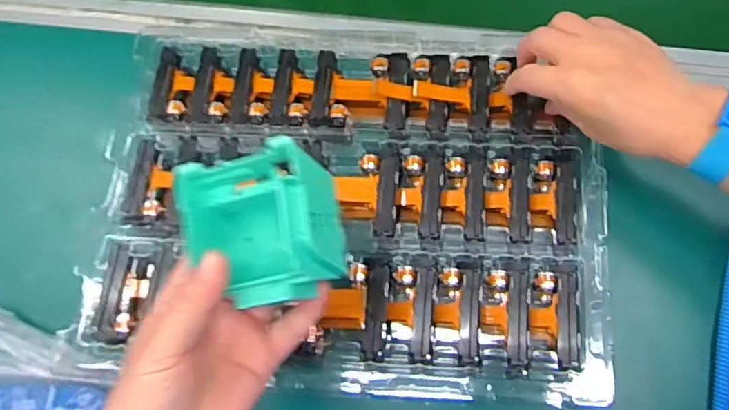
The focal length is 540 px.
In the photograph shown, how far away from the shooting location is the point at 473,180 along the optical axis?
395 millimetres

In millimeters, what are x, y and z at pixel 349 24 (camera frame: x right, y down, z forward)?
(-11, -164, 485)

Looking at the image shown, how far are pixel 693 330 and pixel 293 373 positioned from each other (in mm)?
296

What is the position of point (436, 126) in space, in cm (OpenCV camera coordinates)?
(5.8, -6.1, 41.3)

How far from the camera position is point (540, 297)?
38.4 centimetres

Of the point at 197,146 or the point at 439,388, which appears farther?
the point at 197,146

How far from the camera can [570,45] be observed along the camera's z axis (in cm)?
33.6

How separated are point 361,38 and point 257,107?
4.06 inches

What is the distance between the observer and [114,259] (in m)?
0.43

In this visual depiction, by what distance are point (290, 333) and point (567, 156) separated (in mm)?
227

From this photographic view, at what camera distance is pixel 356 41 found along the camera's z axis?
1.486 feet

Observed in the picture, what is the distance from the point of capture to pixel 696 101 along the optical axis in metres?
0.30

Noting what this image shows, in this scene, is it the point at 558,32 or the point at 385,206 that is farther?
the point at 385,206

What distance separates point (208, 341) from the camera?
0.30 meters

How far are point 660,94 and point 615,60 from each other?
3.6cm

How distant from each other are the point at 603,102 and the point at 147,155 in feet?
1.13

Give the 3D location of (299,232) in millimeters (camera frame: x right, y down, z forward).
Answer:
(-30, 13, 277)

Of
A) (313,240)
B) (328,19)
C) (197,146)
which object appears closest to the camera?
(313,240)

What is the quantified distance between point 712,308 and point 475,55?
26.6 cm

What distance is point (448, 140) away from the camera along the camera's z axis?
409 mm

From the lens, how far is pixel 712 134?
0.943 feet

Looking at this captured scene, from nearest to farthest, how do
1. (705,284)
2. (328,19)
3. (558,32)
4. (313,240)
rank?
(313,240), (558,32), (705,284), (328,19)
